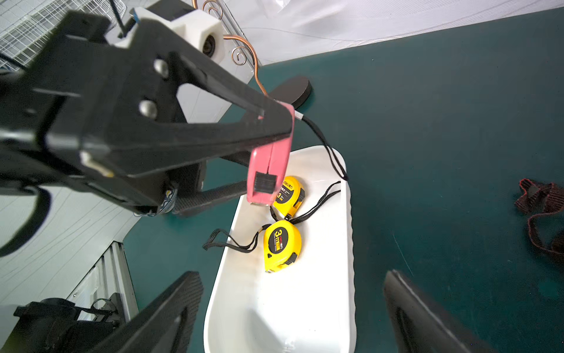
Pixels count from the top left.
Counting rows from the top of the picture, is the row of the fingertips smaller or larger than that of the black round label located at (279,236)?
larger

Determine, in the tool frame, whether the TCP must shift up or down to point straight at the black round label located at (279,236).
down

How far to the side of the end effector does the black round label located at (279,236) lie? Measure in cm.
left 1.2 centimeters

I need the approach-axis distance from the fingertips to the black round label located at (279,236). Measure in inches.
6.1 inches

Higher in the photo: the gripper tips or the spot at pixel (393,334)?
the gripper tips

